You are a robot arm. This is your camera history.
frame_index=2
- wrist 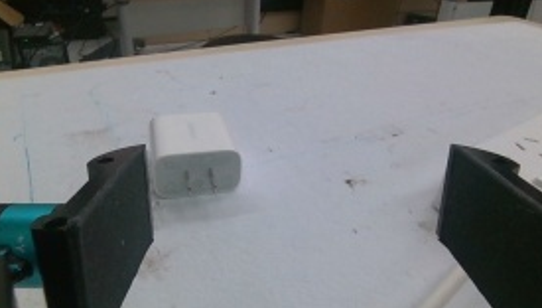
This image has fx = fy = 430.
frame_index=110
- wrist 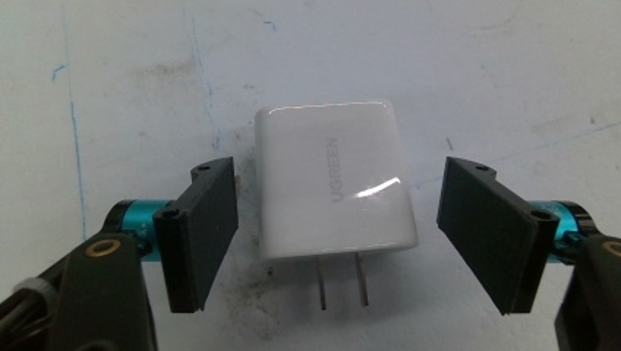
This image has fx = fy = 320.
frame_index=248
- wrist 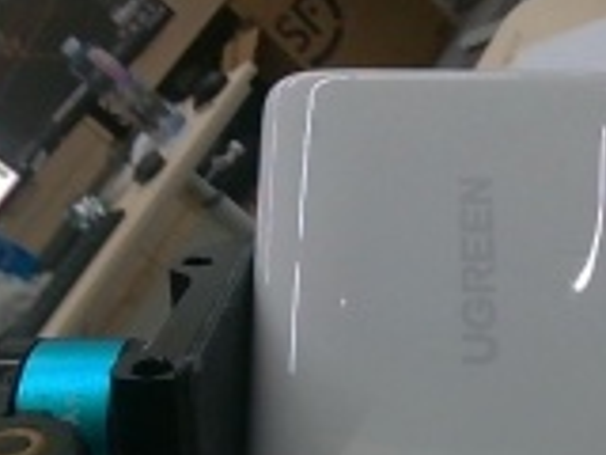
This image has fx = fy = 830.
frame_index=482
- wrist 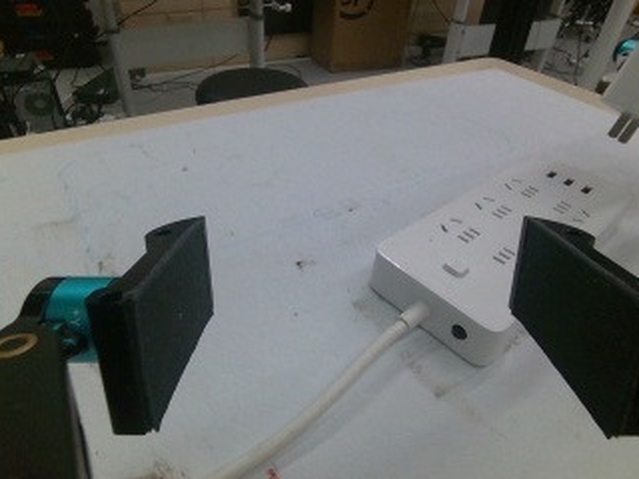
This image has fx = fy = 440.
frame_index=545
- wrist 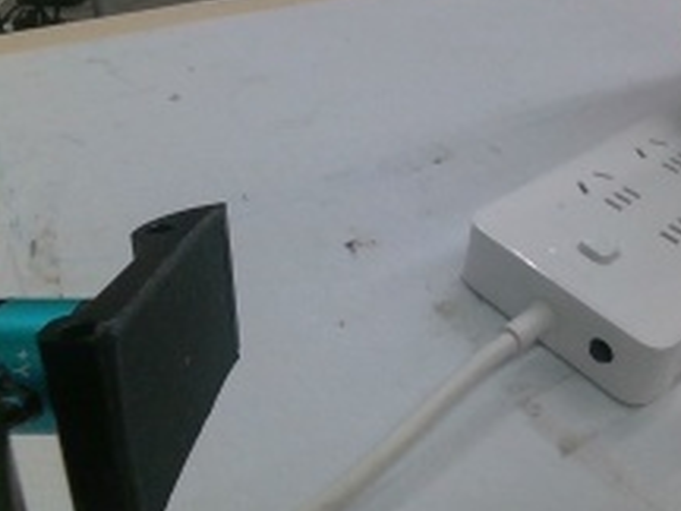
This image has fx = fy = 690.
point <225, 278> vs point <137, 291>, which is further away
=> Point <225, 278>.
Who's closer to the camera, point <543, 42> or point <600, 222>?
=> Point <600, 222>.
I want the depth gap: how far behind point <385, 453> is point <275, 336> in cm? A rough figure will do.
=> 5 cm.
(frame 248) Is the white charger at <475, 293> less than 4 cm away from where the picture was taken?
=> Nope.
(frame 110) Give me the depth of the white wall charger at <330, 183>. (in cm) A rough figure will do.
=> 9 cm.
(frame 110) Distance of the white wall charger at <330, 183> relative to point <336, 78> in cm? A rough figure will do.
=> 6 cm.
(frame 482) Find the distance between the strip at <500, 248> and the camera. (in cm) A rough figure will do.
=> 27 cm.
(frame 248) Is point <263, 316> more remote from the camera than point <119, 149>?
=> Nope.
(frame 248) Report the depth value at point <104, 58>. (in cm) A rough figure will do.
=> 168 cm.
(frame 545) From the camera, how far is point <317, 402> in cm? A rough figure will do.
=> 23 cm.
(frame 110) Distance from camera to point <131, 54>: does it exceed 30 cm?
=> Nope.
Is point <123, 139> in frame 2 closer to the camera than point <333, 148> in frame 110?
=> Nope.
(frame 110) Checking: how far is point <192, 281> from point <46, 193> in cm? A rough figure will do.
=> 9 cm.
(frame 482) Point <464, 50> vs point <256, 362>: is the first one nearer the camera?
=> Nope.
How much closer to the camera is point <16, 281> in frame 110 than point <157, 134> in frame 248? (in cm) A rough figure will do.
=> 161 cm.
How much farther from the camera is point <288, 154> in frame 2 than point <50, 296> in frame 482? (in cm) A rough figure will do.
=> 21 cm.
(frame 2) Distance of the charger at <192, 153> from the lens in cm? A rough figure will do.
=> 22 cm.
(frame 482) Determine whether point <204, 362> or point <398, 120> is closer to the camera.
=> Point <204, 362>.
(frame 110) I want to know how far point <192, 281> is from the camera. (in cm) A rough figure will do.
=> 7 cm.
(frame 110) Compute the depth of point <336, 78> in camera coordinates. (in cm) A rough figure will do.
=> 14 cm.
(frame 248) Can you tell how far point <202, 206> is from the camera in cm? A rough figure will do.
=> 204 cm.
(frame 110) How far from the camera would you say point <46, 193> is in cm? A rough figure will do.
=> 12 cm.
